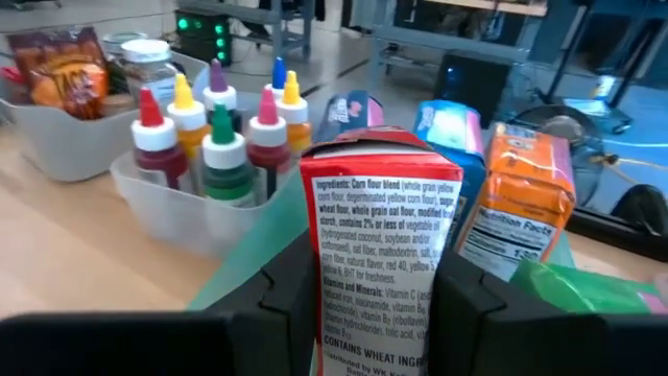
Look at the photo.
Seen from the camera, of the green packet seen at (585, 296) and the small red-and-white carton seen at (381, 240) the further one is the green packet.
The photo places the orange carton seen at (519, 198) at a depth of 15.9cm.
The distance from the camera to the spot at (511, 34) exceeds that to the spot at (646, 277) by 220.3cm.
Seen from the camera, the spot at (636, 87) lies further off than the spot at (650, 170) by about 132.5cm.
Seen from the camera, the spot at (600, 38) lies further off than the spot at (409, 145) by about 318.0cm.
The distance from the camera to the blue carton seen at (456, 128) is 19.1cm.
